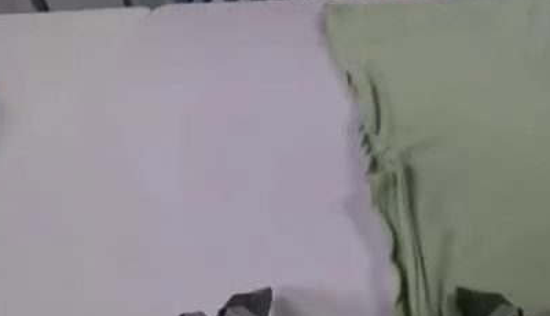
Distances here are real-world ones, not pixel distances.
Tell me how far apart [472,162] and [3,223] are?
31.9 centimetres

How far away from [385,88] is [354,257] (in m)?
0.198

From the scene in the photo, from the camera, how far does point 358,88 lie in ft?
1.330

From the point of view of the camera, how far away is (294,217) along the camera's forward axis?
29.0cm

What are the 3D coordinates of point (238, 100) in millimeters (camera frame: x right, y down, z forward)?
(-31, -50, 419)

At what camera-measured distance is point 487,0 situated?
0.551 m

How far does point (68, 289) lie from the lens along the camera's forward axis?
0.268 metres

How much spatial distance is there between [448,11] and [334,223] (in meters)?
0.375

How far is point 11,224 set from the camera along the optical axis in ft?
1.043

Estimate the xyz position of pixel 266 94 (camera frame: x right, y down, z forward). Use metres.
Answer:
(-0.006, -0.058, 0.424)

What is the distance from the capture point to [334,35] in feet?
1.666

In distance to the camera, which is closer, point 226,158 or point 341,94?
point 226,158

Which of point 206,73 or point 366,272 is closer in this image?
point 366,272

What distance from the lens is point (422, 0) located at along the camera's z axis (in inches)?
22.61

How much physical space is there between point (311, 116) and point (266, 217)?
0.404 ft

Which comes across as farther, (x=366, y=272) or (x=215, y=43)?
(x=215, y=43)

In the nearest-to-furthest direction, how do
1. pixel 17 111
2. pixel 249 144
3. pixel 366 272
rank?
pixel 366 272, pixel 249 144, pixel 17 111

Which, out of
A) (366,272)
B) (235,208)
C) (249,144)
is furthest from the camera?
(249,144)

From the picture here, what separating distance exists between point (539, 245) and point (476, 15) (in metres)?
0.359

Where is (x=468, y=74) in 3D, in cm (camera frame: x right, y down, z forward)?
(18.3, -7.9, 41.3)

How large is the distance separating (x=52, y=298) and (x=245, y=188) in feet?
0.424

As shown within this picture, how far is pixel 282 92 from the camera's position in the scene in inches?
16.67

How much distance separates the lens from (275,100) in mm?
413
